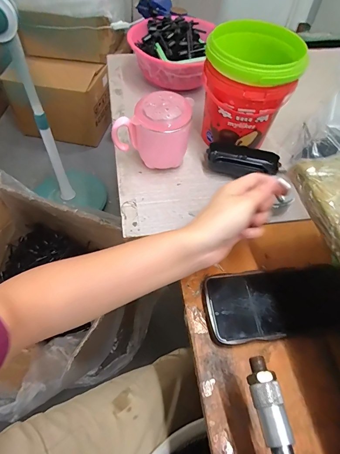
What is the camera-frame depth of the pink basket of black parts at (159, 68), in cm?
57.0
